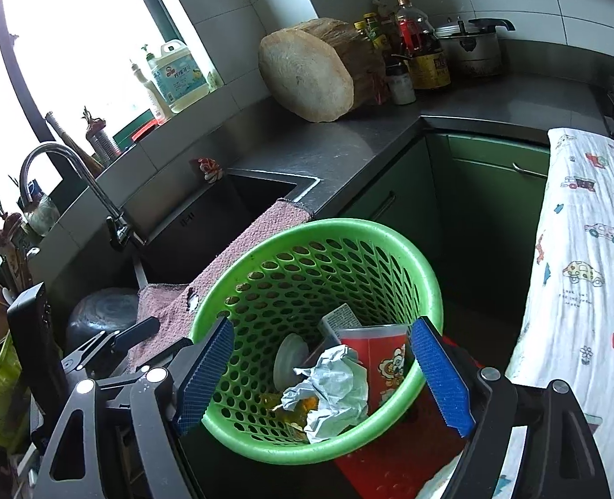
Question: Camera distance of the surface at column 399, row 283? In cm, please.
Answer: 29.1

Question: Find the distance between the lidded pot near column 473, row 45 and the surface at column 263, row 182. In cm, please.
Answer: 69.9

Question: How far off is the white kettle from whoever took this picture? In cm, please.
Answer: White kettle not found

